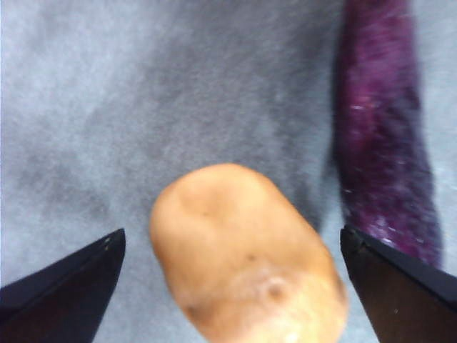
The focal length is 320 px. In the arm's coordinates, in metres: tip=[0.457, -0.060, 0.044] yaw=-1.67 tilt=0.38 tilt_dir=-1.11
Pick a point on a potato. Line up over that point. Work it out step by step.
Potato: at (251, 275)
Where the gripper would land: (233, 237)
Error right in the image ≈ -0.003 m
Error up in the image ≈ -0.003 m
Image right, in the arm's axes = (cos(yaw), sin(yaw)) = (cos(-1.67), sin(-1.67)) = (-0.099, -0.995)
Image up, in the arm's axes = (-sin(yaw), cos(yaw)) = (0.995, -0.099)
Move = error right * image right + error up * image up = -0.003 * (-0.099, -0.995) + (-0.003) * (0.995, -0.099) = (-0.003, 0.003) m
New position = tip + move = (0.457, -0.060) + (-0.003, 0.003) = (0.454, -0.057) m
Length of the move = sqrt((-0.003)^2 + 0.003^2) = 0.004 m
Already lined up (within 0.02 m)? 0.004 < 0.02, so yes
